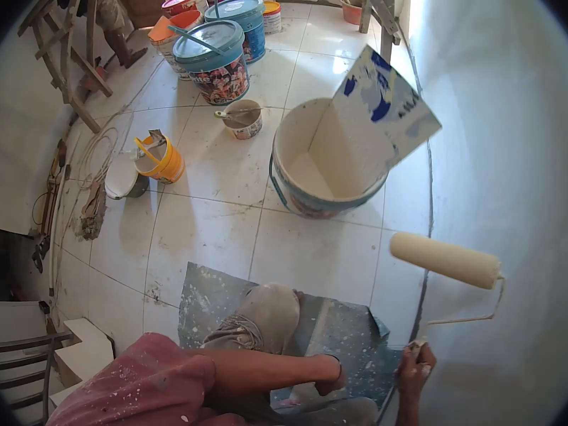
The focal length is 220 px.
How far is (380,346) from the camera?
759 mm

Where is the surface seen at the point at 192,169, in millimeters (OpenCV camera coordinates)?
(-431, -206, 948)

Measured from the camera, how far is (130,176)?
2.615 ft

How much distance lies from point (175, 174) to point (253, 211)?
0.407 metres

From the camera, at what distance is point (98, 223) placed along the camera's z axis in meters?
0.974

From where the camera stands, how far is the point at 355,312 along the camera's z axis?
2.586 feet

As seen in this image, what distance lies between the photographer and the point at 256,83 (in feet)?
3.479

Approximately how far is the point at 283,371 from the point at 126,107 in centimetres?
176.1

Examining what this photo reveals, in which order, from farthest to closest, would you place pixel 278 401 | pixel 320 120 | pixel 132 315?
1. pixel 132 315
2. pixel 278 401
3. pixel 320 120

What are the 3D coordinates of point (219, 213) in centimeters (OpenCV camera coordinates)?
(-27.2, 0.1, 89.5)

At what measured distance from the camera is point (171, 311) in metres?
0.832

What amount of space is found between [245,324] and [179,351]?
0.150 m

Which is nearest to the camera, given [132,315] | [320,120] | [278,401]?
[320,120]

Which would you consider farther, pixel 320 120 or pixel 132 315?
pixel 132 315

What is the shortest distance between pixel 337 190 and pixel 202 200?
22.43 inches

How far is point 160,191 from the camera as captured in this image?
950 millimetres

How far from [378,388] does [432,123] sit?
3.565 ft

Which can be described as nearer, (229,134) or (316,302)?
(316,302)

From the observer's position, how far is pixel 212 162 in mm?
948

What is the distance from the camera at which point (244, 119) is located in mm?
939

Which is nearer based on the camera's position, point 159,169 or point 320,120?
point 320,120

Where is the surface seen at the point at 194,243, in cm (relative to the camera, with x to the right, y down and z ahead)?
(-39.1, 13.0, 88.6)

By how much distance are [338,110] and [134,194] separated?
1.010m
